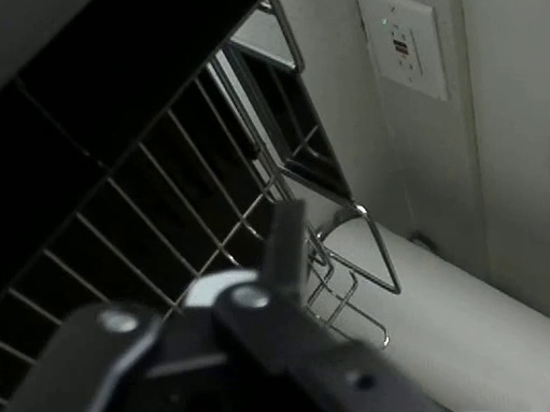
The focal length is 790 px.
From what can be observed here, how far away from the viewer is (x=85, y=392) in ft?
0.33

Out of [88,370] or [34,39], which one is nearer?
[88,370]

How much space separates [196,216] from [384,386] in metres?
0.43

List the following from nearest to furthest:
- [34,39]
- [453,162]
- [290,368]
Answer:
[290,368], [34,39], [453,162]

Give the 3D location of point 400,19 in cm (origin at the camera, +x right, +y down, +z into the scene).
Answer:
(11.2, -16.5, 68.5)

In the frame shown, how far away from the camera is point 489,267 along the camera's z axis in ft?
3.32

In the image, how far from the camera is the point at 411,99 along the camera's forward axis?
78.1cm

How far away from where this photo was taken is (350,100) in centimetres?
78.6

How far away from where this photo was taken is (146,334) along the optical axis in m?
0.11

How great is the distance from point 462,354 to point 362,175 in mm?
237

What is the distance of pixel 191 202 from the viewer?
503 millimetres

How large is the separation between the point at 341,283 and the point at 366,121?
0.20 meters

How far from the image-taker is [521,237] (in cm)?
89.7

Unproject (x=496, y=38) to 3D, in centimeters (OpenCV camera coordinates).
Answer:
(18.4, -13.9, 63.7)

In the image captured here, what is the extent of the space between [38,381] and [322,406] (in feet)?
0.12

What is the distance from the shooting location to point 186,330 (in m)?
0.12

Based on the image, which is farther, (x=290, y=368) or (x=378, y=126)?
(x=378, y=126)

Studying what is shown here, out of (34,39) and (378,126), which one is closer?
(34,39)

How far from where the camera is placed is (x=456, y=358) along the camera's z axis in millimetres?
736

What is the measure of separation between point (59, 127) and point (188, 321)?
0.17 m

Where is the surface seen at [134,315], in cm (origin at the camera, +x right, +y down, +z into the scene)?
(-2.0, 1.5, 11.5)

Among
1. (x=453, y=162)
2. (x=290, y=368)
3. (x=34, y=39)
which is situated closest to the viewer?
(x=290, y=368)

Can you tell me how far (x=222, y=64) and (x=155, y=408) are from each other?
382 millimetres
